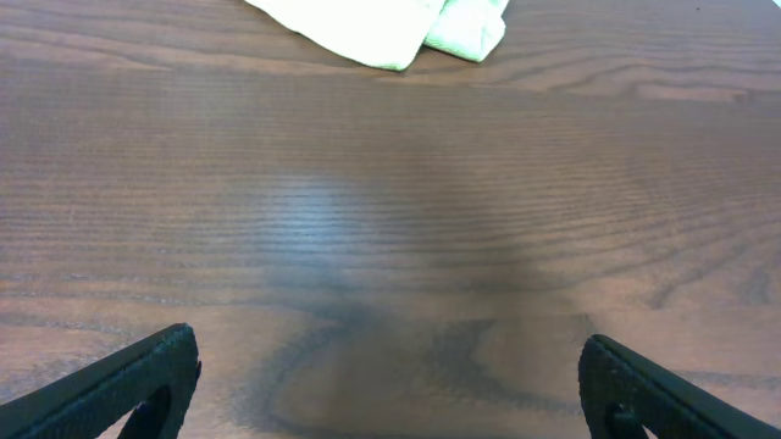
Operator: How far above or below the gripper's pointing line does the green cloth at (x=372, y=31) sit in the in-hand camera? [mm] Format: JSON Count down as positive.
Robot: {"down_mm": -76}
Operator: remaining fingertip advance to the green cloth at (x=372, y=31)? [mm] Format: JSON
Robot: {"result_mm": 258}
Operator: I need to line up with the green cloth at (x=372, y=31). How far sideways? [mm] Format: JSON Use signs: + is left.
Robot: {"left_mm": 12}
